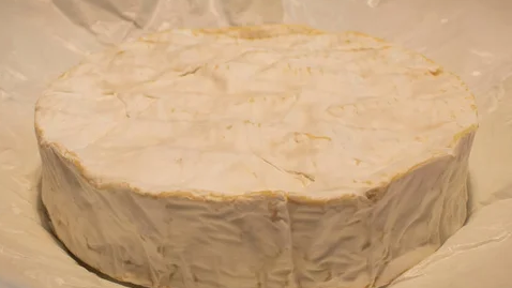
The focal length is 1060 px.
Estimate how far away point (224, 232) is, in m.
0.249
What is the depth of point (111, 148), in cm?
27.4
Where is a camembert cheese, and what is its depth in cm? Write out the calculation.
Pixel: (257, 161)
Edge pixels: (45, 164), (466, 161)
Size in the image = sqrt((466 - 45)^2 + (164 - 161)^2) = 421 px
True size: about 10.6 cm
Distance from the camera = focal length * true size / size in the image = 1060 * 10.6 / 421 = 26.7 cm
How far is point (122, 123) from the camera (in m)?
0.286
